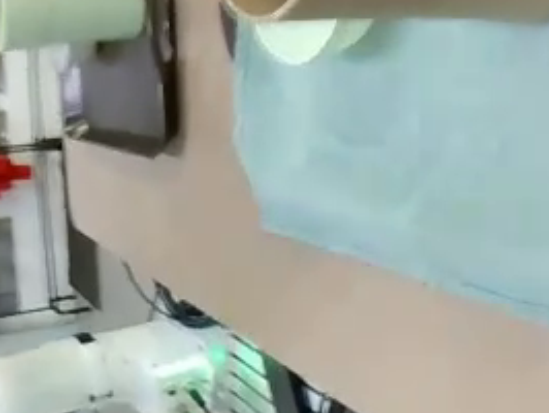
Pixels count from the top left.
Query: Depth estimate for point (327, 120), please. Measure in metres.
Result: Close to 0.525 m.
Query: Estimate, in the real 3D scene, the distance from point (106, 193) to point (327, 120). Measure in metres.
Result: I'd say 0.560 m.
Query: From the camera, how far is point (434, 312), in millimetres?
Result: Looks like 461 mm.
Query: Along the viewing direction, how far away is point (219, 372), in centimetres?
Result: It's 107.4 cm away.
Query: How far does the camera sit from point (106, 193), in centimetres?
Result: Maybe 101.5 cm.
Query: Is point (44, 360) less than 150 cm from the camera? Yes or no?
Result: Yes.
